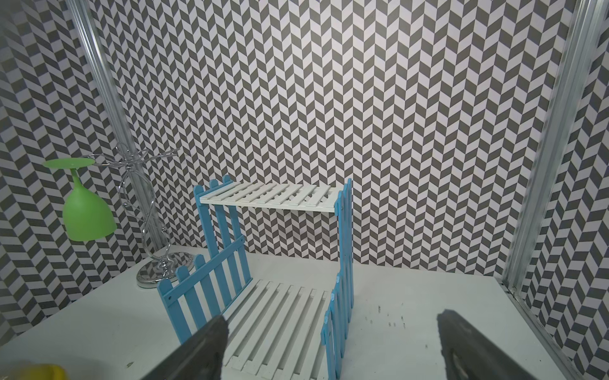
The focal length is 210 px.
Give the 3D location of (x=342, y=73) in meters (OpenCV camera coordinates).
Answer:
(0.058, -0.276, 0.505)

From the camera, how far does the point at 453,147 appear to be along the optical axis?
1.669 ft

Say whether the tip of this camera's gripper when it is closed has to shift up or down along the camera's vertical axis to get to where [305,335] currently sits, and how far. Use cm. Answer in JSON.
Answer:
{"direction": "down", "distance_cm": 20.6}

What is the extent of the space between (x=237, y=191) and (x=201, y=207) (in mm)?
97

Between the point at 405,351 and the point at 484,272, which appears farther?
the point at 484,272

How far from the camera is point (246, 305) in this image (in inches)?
19.70

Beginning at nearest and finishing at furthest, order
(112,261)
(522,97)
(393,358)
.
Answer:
(393,358) < (522,97) < (112,261)

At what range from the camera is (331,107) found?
0.535 m

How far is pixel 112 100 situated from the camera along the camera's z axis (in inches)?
26.14

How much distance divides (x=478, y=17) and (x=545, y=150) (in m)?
0.296

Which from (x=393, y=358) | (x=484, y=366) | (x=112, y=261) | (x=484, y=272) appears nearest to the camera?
(x=484, y=366)

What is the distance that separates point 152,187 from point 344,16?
0.737 metres

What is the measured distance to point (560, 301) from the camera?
1.411 ft

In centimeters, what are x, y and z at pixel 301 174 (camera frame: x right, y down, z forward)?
(-4.5, -6.4, 61.0)

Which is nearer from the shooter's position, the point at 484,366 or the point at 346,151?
the point at 484,366

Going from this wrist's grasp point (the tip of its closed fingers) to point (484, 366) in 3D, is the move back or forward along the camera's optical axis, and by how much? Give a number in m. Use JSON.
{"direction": "back", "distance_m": 0.030}

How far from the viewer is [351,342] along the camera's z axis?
0.426m

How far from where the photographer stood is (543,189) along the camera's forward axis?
1.546 ft

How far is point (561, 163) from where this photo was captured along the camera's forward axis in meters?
0.443

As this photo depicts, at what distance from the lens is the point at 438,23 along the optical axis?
1.443 feet

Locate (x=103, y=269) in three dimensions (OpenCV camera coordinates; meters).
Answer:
(-0.700, 0.216, 0.692)

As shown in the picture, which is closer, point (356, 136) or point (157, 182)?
point (356, 136)

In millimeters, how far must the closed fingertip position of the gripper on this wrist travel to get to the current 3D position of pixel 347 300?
366

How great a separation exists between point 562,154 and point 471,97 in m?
0.209

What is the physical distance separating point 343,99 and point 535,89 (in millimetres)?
396

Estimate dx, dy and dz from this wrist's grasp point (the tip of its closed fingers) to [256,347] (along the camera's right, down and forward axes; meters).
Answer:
(-0.124, 0.220, 0.317)

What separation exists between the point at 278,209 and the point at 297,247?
0.130 meters
